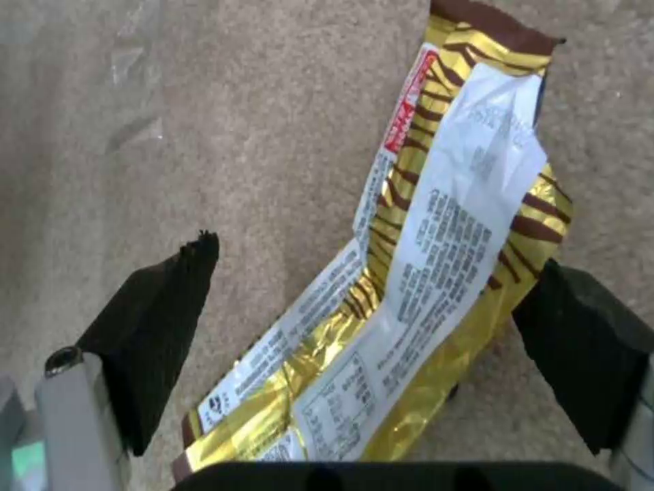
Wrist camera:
What is the distance between the point at (x=108, y=405) and the point at (x=357, y=393), measured point to point in m? Just the number.
0.090
What is the distance between the point at (x=331, y=44) and the point at (x=67, y=318), measured point to point in m? Just the number.
0.221
What is the distance between the point at (x=557, y=74) and the point at (x=408, y=309), measured point to point in m? Just the number.
0.099
How far does the camera sit from the point at (x=331, y=44) in m? Just the number.
0.181
Camera distance of the point at (x=408, y=309) in m? Just the number.
0.123
Say the depth of the point at (x=275, y=226). (in m) Just the number.
0.177
Give me the range from the camera to the point at (x=557, y=74). (in m) Just the number.
0.138
